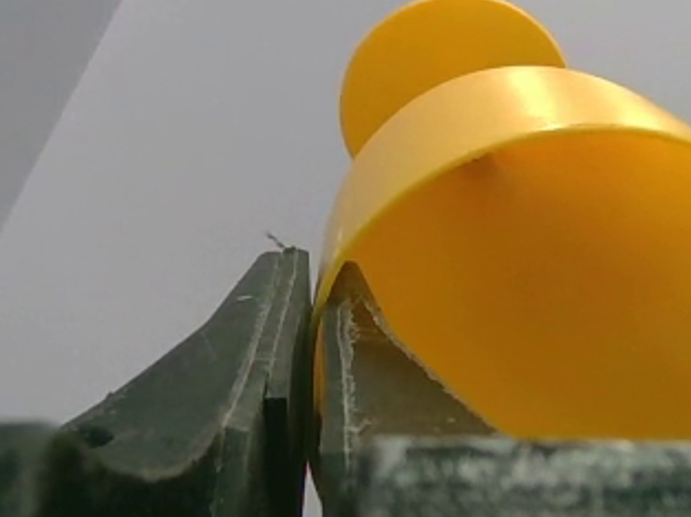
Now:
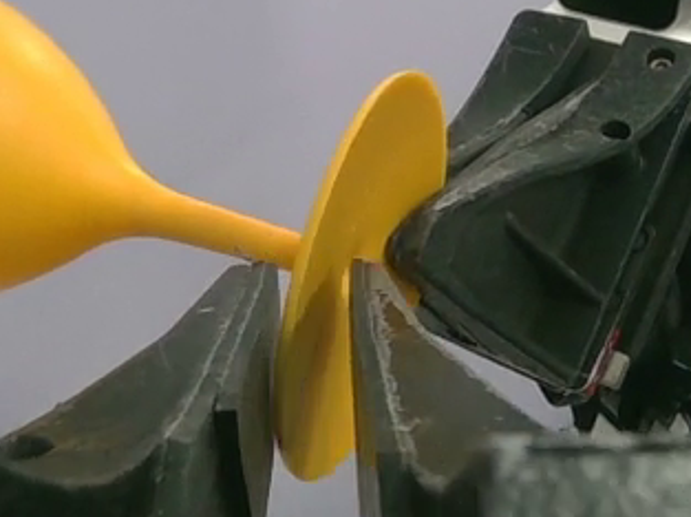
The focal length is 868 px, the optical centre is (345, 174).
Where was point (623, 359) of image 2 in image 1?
out of view
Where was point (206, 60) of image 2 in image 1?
hidden
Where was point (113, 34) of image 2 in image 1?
hidden
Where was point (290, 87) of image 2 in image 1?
hidden
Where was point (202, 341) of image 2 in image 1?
on the gripper
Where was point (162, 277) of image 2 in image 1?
out of view
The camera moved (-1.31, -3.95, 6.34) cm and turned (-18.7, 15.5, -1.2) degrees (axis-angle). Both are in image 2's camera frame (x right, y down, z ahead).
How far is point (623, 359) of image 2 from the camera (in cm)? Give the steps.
In image 1: out of view, so can't triangulate
Depth by eye: about 23.5 cm
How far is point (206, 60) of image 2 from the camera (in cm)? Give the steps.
In image 1: hidden, so can't triangulate
Depth by eye: about 76.5 cm
